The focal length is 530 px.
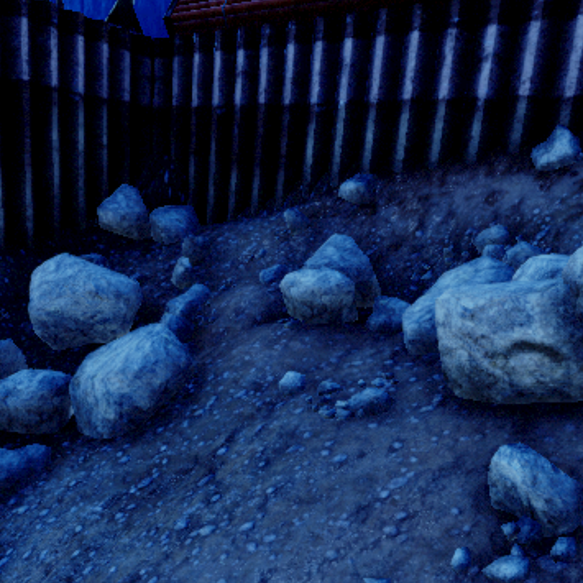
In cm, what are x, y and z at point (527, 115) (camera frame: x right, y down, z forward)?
(294, -220, 683)

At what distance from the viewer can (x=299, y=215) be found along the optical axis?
301 inches

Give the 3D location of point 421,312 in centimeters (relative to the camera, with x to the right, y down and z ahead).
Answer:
(108, 19, 451)

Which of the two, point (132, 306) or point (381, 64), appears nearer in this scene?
point (132, 306)

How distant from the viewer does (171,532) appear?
316cm

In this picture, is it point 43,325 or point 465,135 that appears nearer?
point 43,325

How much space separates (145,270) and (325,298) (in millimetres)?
3953

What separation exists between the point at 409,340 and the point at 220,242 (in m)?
4.72

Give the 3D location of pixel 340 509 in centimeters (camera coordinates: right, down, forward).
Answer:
(25, 116, 278)

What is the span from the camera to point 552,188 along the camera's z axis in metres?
6.24

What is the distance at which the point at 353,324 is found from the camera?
214 inches

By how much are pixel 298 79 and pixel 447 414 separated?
21.9 ft

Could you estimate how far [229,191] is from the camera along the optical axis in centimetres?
953

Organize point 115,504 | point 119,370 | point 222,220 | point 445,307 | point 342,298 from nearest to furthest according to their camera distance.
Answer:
point 445,307 < point 115,504 < point 119,370 < point 342,298 < point 222,220

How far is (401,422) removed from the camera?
3.38 m

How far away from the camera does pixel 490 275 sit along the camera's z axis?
4.65m

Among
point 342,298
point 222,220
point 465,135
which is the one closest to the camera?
point 342,298

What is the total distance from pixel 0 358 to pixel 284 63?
6.17m

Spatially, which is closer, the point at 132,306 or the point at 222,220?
the point at 132,306

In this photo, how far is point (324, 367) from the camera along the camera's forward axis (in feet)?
15.2

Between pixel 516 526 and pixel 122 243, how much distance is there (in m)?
8.10

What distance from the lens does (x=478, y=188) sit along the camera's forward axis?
6.86m

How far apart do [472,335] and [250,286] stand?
3882 mm
